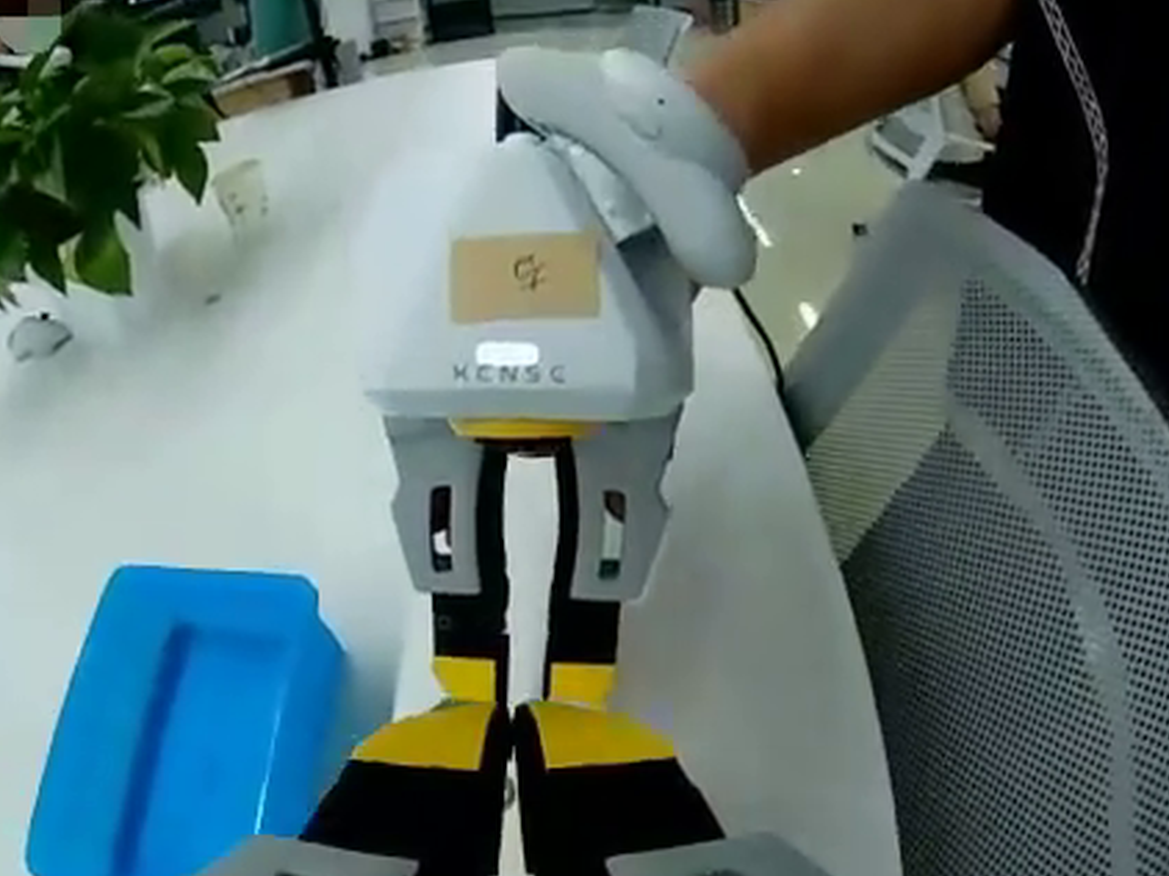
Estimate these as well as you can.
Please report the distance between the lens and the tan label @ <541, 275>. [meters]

Looking through the camera, the tan label @ <541, 275> is about 0.117 meters away.

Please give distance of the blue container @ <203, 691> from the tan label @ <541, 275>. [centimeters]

A straight line from the blue container @ <203, 691> to the tan label @ <541, 275> would be 25.9 centimeters long.

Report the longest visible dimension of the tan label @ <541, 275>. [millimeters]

The maximum extent of the tan label @ <541, 275> is roughly 31 millimeters.

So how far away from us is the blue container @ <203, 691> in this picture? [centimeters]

The blue container @ <203, 691> is at a depth of 24.3 centimeters.

